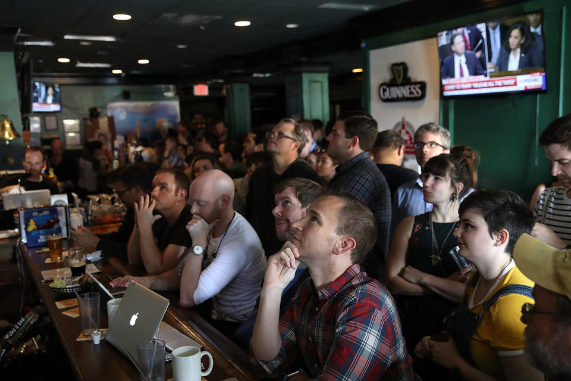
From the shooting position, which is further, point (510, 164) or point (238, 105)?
point (238, 105)

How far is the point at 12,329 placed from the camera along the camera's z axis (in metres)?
2.68

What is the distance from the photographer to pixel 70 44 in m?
7.83

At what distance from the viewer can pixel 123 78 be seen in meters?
13.7

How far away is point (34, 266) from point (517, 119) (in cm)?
452

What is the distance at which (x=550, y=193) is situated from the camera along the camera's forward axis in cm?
263

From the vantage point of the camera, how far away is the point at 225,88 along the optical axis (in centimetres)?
1127

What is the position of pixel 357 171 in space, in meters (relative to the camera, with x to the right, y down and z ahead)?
(0.48, -0.13, 3.21)

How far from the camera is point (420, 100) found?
604 cm

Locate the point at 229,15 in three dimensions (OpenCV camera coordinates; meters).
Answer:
(-0.70, -2.19, 6.13)

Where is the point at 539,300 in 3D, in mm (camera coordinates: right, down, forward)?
(563, 245, 1084)

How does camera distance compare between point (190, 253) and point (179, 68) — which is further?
point (179, 68)

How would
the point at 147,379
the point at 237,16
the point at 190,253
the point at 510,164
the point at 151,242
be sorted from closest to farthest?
the point at 147,379 → the point at 190,253 → the point at 151,242 → the point at 510,164 → the point at 237,16

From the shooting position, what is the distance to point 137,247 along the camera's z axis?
3.36m

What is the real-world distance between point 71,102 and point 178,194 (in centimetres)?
1172

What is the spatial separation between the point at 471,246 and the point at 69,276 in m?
2.31

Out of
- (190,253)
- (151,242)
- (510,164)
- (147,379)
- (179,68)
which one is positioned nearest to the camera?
(147,379)

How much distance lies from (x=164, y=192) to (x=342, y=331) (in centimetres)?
205

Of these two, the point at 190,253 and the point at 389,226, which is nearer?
the point at 190,253

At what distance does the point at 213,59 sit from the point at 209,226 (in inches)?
338

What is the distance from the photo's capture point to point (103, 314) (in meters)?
2.31

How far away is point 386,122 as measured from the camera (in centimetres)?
660

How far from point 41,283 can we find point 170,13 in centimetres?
401
